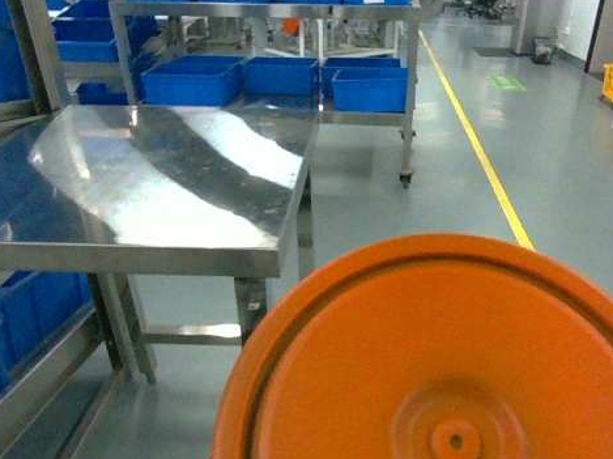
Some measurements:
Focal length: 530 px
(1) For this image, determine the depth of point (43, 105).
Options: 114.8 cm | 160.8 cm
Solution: 114.8 cm
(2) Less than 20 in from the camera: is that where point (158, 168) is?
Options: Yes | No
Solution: No
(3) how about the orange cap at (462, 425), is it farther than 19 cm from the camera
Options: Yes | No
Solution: No
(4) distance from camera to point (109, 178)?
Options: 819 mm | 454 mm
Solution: 819 mm
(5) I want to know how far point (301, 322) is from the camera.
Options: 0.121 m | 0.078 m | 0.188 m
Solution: 0.078 m
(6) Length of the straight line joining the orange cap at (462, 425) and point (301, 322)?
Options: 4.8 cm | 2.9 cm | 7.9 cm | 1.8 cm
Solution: 2.9 cm
